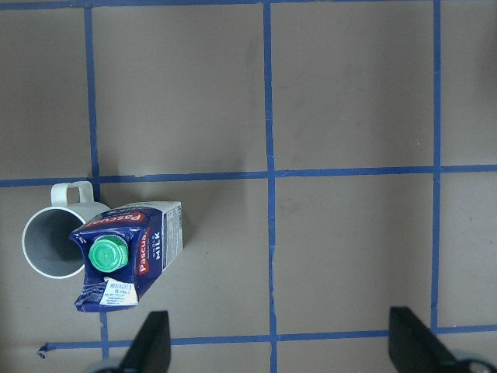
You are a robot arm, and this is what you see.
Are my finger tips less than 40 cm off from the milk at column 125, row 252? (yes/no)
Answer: Yes.
